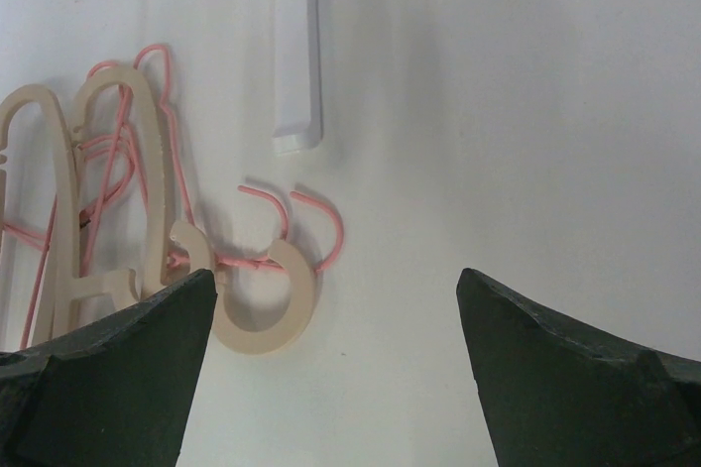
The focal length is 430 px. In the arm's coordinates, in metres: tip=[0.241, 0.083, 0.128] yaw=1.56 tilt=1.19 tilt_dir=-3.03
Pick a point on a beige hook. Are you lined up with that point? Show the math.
Beige hook: at (248, 342)
Where the gripper would land if lowered vertically: (394, 310)
Gap right in the picture ≈ -0.093 m
Gap up in the picture ≈ -0.020 m
Picture right, in the arm's axes = (cos(yaw), sin(yaw)) = (cos(1.56), sin(1.56)) = (0.011, 1.000)
Picture up, in the arm's axes = (-sin(yaw), cos(yaw)) = (-1.000, 0.011)
Move = gap right × picture right + gap up × picture up = -0.093 × (0.011, 1.000) + (-0.020) × (-1.000, 0.011) = (0.019, -0.093) m
New position = tip + move = (0.241, 0.083) + (0.019, -0.093) = (0.260, -0.010) m
Length of the move = √(0.019² + (-0.093)²) = 0.095 m
Lined up (within 0.02 m)? 0.095 ≥ 0.02, so no
